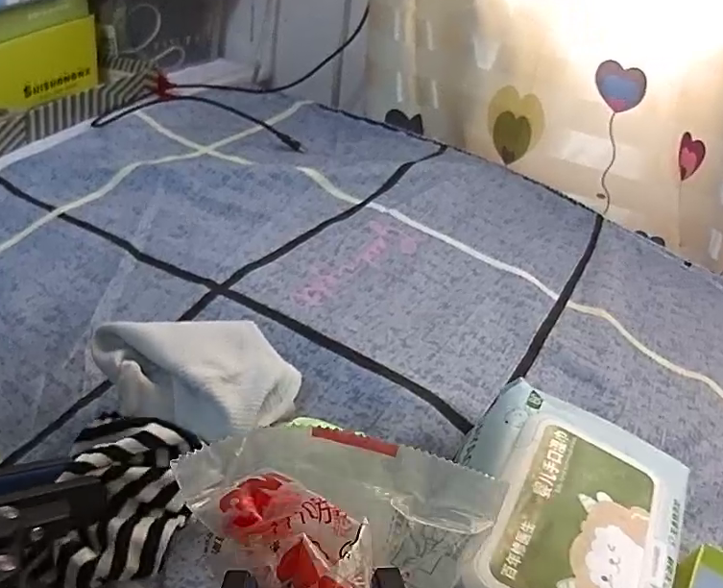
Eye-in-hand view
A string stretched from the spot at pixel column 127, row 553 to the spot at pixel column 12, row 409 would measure 11.3 centimetres.
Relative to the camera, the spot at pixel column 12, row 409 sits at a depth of 25.0 centimetres.
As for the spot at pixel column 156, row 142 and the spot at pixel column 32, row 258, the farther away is the spot at pixel column 156, row 142.
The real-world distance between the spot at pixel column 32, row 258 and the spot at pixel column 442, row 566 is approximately 33.9 centimetres.
